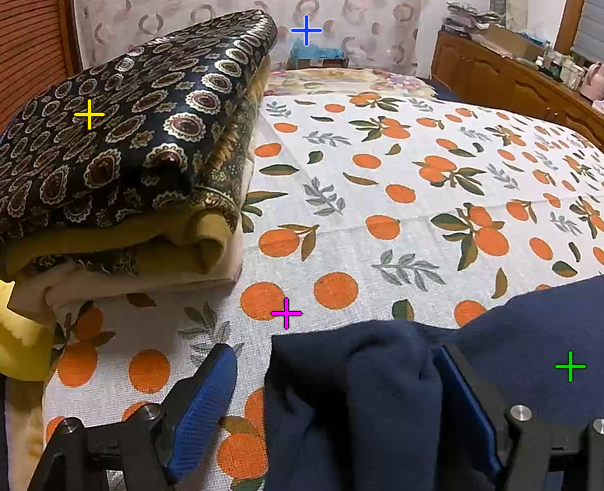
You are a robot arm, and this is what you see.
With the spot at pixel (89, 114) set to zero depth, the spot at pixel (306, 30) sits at one hundred forty-four centimetres.
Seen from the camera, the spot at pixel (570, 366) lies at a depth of ten centimetres.
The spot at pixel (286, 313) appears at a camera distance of thirteen centimetres.
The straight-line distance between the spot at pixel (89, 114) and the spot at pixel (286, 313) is thirteen centimetres.
